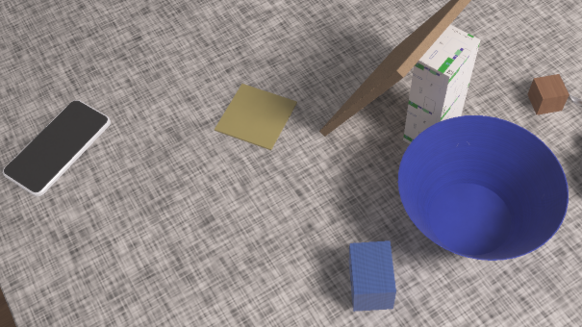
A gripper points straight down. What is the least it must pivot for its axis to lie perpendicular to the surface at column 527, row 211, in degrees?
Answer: 62
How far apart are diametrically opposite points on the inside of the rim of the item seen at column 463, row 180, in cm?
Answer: 18.4
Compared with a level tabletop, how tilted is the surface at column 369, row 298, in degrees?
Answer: 89
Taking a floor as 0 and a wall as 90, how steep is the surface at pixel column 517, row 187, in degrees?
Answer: 62
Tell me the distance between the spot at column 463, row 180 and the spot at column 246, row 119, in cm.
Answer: 29.5
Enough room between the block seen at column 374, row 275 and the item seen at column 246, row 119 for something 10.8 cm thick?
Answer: Yep.
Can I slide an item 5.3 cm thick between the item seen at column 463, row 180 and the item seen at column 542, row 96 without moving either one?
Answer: Yep.
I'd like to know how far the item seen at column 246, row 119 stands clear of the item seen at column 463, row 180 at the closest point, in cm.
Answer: 19.4
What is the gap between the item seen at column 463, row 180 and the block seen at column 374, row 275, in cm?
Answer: 3.6
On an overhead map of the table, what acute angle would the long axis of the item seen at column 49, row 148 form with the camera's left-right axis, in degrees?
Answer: 56
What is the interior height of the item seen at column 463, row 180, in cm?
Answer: 8.4
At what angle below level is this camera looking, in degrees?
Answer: 58
